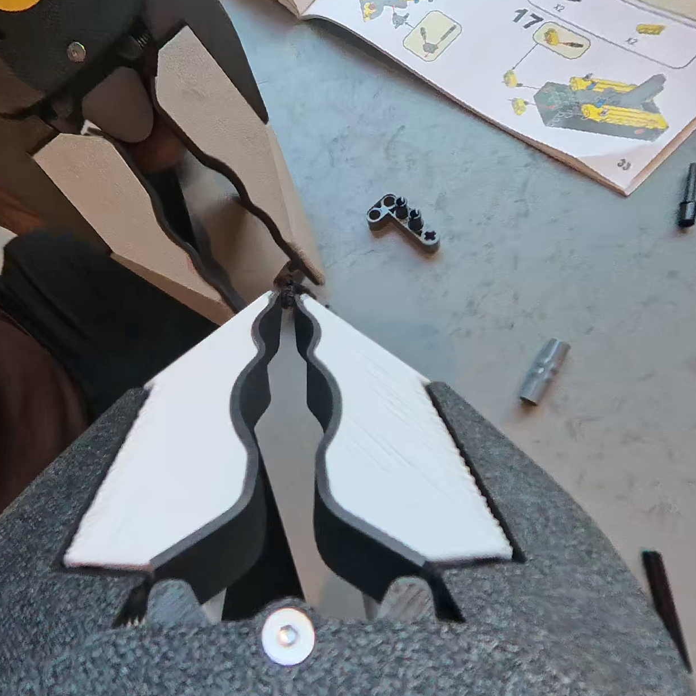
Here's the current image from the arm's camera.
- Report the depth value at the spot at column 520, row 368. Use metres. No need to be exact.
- approx. 0.17 meters
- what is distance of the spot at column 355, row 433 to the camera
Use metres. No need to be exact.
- approx. 0.09 meters
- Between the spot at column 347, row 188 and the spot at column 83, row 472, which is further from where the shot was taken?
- the spot at column 347, row 188
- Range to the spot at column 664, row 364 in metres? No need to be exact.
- approx. 0.17 meters
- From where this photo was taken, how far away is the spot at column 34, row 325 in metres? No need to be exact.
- approx. 0.35 meters
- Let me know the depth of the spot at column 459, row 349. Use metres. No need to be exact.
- approx. 0.18 meters
